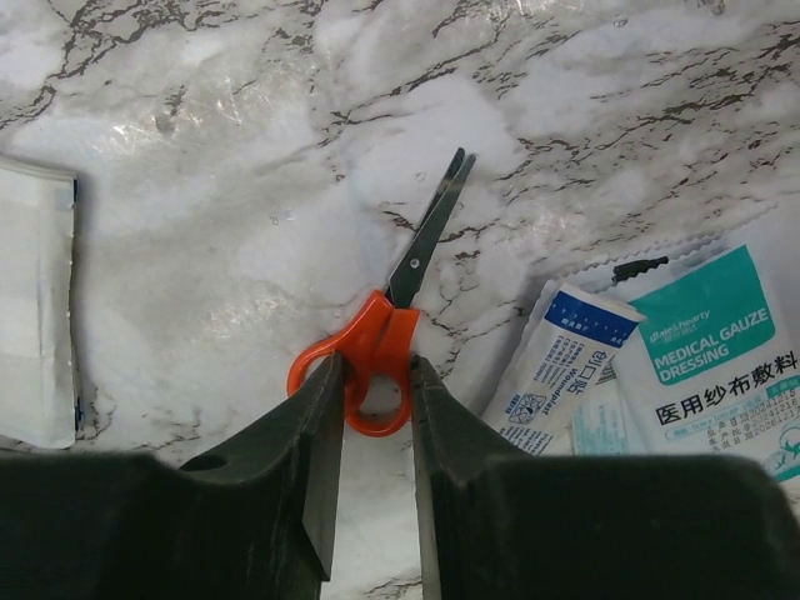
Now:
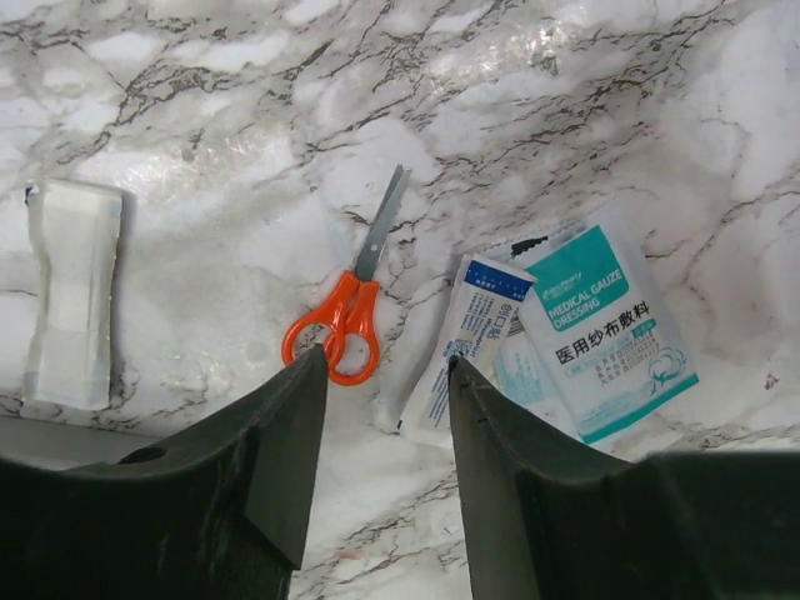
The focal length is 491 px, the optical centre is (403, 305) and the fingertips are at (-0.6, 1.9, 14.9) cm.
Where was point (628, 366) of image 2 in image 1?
[752, 433]
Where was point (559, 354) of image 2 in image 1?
[660, 412]
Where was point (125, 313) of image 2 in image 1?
[92, 330]
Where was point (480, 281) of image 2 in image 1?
[568, 321]
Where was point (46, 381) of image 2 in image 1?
out of view
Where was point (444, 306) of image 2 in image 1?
[511, 343]
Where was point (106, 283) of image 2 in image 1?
[61, 295]
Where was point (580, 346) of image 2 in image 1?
[691, 405]
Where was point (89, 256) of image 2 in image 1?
[33, 263]
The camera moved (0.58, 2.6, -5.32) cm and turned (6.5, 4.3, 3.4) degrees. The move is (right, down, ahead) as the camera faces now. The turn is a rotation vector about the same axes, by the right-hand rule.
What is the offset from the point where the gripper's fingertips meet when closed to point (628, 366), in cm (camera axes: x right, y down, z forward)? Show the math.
In image 1: (752, 433)
Lens distortion: small
Corrected for the turn = (752, 433) rotated by (-6.5, -4.3, -3.4) degrees = (718, 467)
Parallax in y = 467 − 366 = 101 px
Pixels from centre = 467 − 305 = 162 px
Depth = (focal length × move down − pixels from centre × move ahead) ÷ parallax = (491 × 2.6 − 162 × (-5.32)) ÷ 101 = (1276.6 − (-861.84)) ÷ 101 = 2138.44 ÷ 101 = 21.2 cm
Right of the camera = (x − centre x) × depth ÷ focal length = (628 − 403) × 21.2 ÷ 491 = 9.7 cm
Down from the camera = (y − centre y) × depth ÷ focal length = (366 − 305) × 21.2 ÷ 491 = 2.6 cm
From the fingertips = (right, down, depth) − fingertips = (9.7, 2.6, 21.2) − (-0.6, 1.9, 14.9) = (10.3, 0.7, 6.3) cm
Would the fingertips close on that exact spot? no
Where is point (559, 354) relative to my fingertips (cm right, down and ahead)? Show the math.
In image 1: (660, 412)
Lens distortion: small
Corrected for the turn = (660, 412) rotated by (-6.5, -4.3, -3.4) degrees = (629, 453)
Parallax in y = 453 − 354 = 99 px
Pixels from centre = 453 − 305 = 148 px
Depth = (focal length × move down − pixels from centre × move ahead) ÷ parallax = (491 × 2.6 − 148 × (-5.32)) ÷ 99 = (1276.6 − (-787.36)) ÷ 99 = 2063.96 ÷ 99 = 20.8 cm
Right of the camera = (x − centre x) × depth ÷ focal length = (559 − 403) × 20.8 ÷ 491 = 6.6 cm
Down from the camera = (y − centre y) × depth ÷ focal length = (354 − 305) × 20.8 ÷ 491 = 2.1 cm
From the fingertips = (right, down, depth) − fingertips = (6.6, 2.1, 20.8) − (-0.6, 1.9, 14.9) = (7.2, 0.2, 5.9) cm
Would the fingertips close on that exact spot? no
